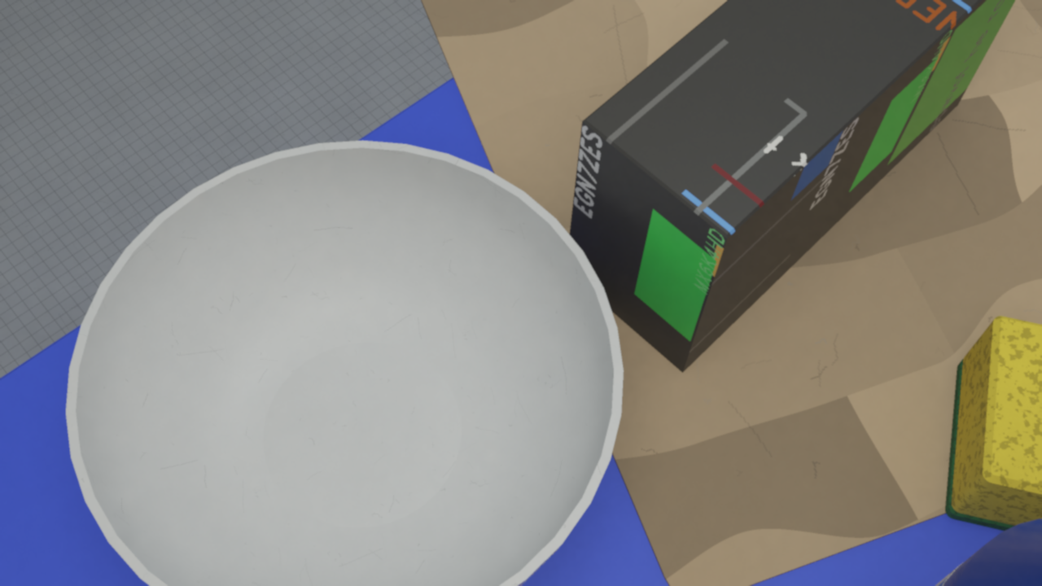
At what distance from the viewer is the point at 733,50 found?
408mm

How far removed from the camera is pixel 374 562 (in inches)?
16.65

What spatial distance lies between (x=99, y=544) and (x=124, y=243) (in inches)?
34.22

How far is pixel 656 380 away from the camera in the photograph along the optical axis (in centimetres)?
46.1

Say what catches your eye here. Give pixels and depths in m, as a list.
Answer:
- bowl [345, 378]: 0.456 m

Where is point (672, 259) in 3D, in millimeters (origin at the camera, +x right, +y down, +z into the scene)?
(49, -11, 410)

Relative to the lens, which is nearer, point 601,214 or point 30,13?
point 601,214

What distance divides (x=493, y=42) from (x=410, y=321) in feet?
0.448

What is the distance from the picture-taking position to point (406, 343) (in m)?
0.463

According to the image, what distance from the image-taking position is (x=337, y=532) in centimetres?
42.9

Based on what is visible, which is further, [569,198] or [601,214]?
[569,198]

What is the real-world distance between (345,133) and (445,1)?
793 millimetres

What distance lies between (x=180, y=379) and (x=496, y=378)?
11.1cm

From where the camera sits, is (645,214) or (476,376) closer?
(645,214)

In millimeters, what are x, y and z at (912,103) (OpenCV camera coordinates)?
(139, -67, 450)

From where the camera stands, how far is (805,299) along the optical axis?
0.478m

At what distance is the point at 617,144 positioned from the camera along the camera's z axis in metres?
0.390

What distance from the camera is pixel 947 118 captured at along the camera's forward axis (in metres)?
0.519
